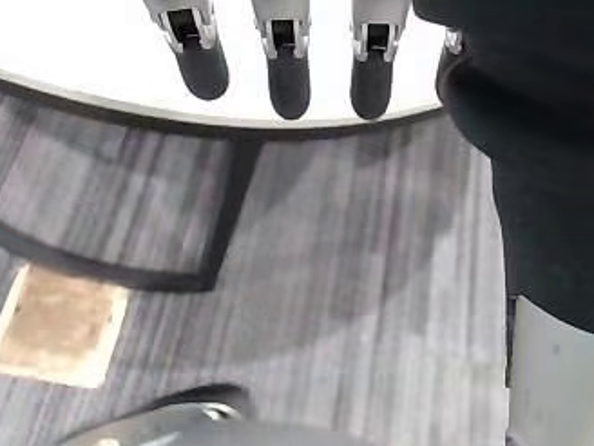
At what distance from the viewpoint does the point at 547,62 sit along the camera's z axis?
0.180ft

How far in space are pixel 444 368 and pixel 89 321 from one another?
41.7cm

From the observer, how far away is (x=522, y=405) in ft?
0.287

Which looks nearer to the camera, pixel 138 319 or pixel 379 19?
pixel 379 19

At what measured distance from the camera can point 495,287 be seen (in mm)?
732

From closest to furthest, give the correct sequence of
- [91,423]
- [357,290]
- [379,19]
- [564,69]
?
[564,69] → [379,19] → [91,423] → [357,290]

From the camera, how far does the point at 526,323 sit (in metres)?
0.078

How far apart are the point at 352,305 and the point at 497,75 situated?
2.046ft

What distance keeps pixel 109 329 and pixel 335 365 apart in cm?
25.3

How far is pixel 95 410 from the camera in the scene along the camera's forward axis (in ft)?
1.825

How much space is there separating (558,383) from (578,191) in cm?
3.4

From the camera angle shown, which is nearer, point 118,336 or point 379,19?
point 379,19

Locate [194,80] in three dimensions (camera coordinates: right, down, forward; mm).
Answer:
(-31, -44, 175)

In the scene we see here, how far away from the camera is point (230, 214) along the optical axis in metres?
0.676

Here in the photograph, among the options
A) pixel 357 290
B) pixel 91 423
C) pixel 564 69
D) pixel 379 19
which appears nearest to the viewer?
pixel 564 69

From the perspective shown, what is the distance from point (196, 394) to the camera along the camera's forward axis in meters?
0.591

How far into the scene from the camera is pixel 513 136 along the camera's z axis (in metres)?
0.062

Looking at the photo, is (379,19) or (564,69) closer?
(564,69)

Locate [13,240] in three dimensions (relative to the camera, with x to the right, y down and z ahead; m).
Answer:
(-0.294, 0.019, 0.599)

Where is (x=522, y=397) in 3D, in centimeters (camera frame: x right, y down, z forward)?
(3.7, 2.9, 8.7)

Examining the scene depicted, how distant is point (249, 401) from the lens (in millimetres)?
601

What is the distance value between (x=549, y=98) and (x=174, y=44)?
0.404ft

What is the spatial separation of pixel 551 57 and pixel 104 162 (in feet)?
2.146
